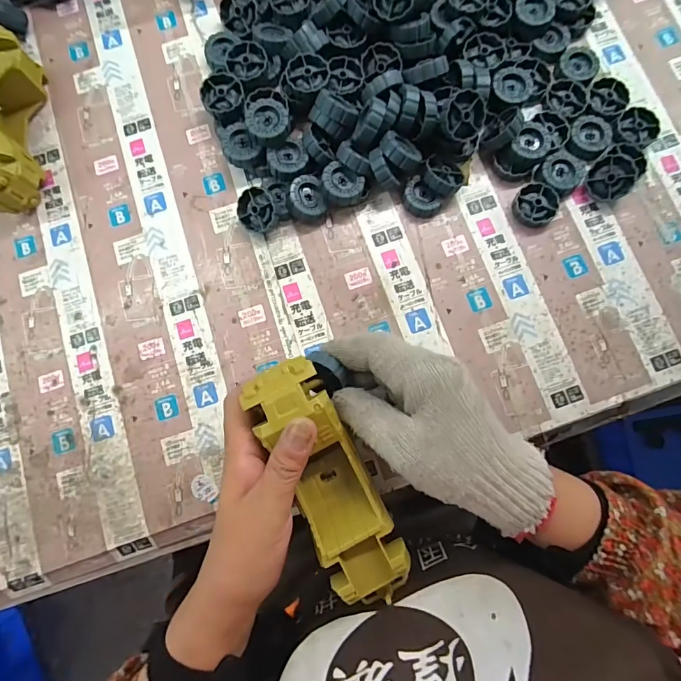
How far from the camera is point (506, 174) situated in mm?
389

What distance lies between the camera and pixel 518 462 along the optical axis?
0.256 m

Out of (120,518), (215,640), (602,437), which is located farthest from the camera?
(602,437)

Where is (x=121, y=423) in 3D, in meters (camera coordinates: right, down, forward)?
(-0.193, 0.073, 0.367)

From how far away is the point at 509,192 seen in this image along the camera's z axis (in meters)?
0.394

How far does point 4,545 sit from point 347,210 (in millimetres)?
422

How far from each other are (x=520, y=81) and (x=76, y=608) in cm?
141.9

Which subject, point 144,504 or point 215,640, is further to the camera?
point 144,504

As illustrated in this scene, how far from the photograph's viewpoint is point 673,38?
16.52 inches

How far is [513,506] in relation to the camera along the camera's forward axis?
0.250 metres

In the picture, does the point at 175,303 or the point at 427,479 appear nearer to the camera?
the point at 427,479

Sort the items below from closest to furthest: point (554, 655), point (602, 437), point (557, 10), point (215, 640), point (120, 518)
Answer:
point (554, 655), point (215, 640), point (120, 518), point (557, 10), point (602, 437)

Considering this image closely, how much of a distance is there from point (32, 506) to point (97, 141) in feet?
1.134

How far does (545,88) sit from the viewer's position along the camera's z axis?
1.323 feet

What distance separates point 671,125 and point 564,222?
0.483 ft

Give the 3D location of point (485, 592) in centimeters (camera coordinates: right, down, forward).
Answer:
(9.4, 16.3, 26.8)

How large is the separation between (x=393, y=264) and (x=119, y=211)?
0.266m

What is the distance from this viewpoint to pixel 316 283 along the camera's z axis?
381 mm

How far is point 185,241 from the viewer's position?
390mm

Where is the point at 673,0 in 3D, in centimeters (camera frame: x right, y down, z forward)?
(34.3, -35.0, 42.8)

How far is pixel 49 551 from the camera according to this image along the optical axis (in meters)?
0.355

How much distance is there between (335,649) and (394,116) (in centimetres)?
40.4

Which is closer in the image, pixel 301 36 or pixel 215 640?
pixel 215 640
